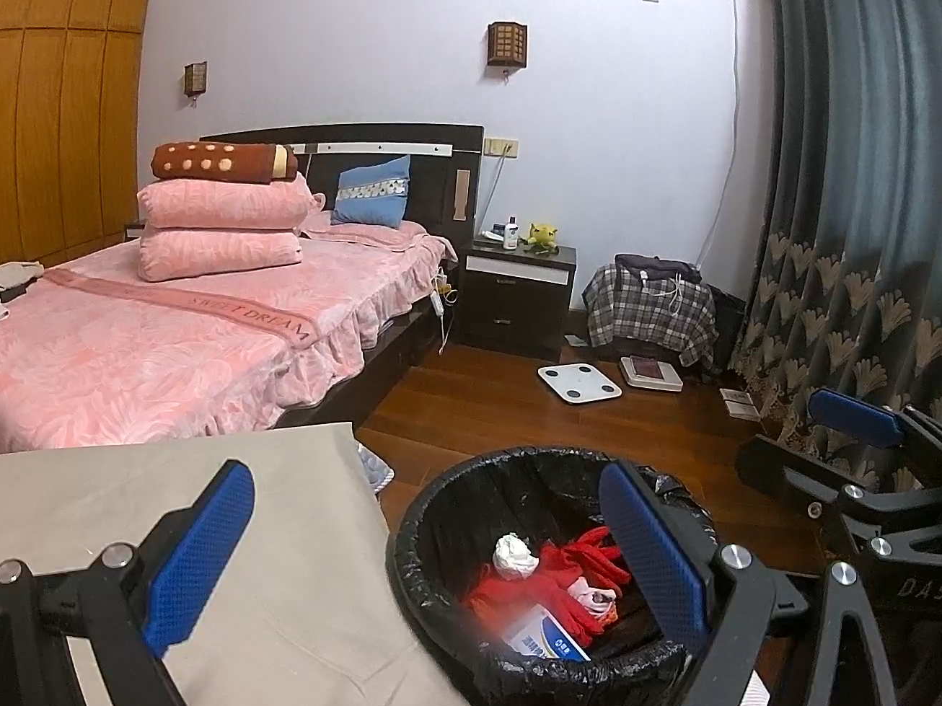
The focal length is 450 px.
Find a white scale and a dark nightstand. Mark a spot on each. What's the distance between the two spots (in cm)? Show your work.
White scale: pixel (580, 382), depth: about 179.6 cm
Dark nightstand: pixel (522, 299), depth: about 192.8 cm
Offset across the image: about 42.3 cm
Depth offset = 192.8 - 179.6 = 13.2 cm
Total distance = sqrt(offset across the image^2 + depth offset^2) = sqrt(42.3^2 + 13.2^2) = 44.3 cm
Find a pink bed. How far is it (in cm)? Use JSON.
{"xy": [172, 328], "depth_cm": 98.6}
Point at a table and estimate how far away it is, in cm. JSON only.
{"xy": [136, 523], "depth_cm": 38.5}
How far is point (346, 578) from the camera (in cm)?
37.2
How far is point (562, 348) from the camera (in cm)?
212.5
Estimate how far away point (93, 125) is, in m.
2.35
